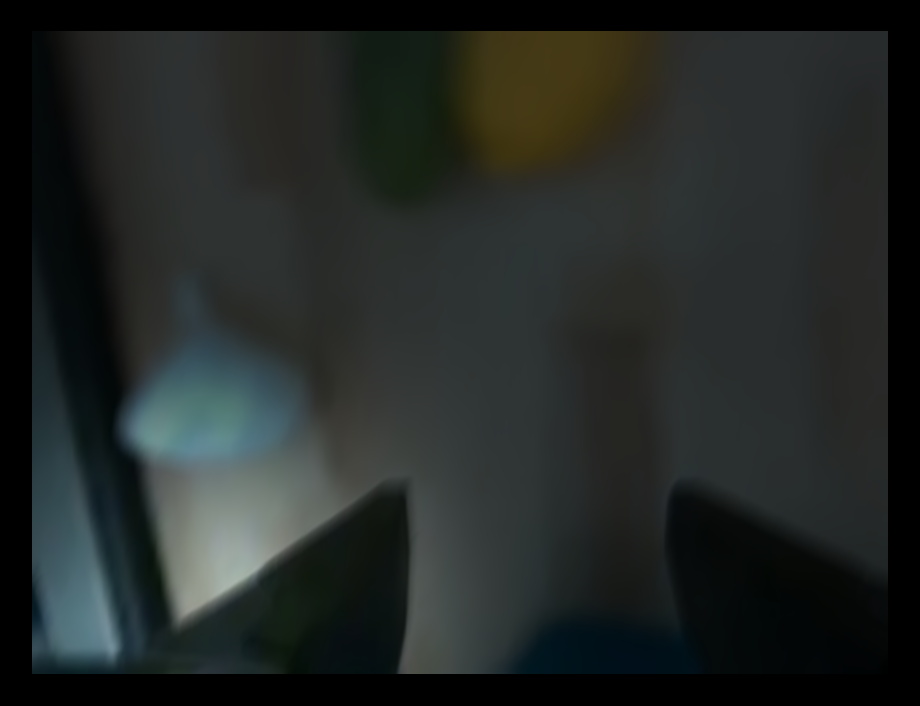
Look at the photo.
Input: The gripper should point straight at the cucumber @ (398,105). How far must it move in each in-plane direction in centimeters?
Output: Left: 3.2 cm, then up: 6.7 cm
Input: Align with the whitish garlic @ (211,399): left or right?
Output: Left
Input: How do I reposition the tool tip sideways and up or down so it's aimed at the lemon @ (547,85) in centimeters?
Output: Right: 0.8 cm, then up: 7.1 cm
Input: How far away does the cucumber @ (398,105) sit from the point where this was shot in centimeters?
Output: 19.6 cm
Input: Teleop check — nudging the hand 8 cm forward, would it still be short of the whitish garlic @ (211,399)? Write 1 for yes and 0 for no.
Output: 1
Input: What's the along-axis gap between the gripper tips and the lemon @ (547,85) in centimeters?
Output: 10.2 cm
